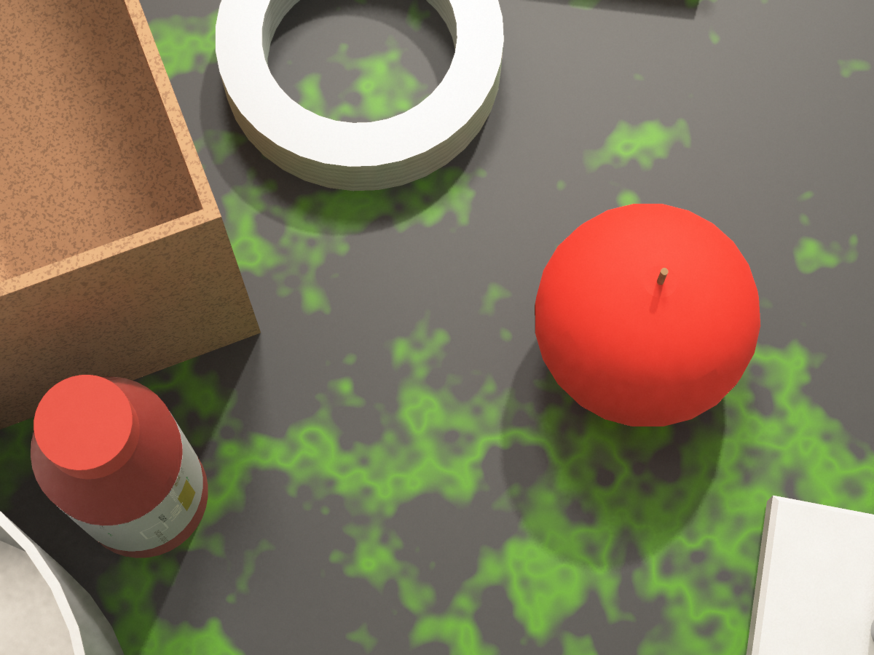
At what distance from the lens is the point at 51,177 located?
62.6 cm

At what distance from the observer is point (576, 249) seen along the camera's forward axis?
0.56 meters

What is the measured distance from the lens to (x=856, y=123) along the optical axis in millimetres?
637

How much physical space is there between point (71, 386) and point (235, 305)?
9.4cm

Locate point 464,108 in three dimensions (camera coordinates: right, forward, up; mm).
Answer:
(10, 612, 84)

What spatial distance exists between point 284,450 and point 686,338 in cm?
15.8

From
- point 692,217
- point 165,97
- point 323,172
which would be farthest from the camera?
point 323,172

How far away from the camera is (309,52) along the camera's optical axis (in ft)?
2.12

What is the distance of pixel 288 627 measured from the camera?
0.58 metres

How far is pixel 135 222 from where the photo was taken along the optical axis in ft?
2.04

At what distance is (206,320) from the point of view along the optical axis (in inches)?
22.65

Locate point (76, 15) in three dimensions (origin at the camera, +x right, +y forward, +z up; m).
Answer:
(-0.146, 0.647, 0.126)

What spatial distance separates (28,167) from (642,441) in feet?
0.85

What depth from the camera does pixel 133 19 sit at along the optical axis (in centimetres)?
51.6

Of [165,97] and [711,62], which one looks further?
[711,62]

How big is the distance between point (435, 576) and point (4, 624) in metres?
0.15

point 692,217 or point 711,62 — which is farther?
point 711,62

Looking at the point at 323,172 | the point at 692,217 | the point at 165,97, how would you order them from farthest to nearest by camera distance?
the point at 323,172 > the point at 692,217 > the point at 165,97

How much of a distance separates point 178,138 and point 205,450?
140 mm

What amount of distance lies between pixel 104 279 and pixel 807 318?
269 mm

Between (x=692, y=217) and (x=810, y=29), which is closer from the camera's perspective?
(x=692, y=217)

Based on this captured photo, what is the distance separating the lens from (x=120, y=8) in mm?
648

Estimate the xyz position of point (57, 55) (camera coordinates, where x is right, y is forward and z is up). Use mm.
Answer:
(-152, 642, 109)
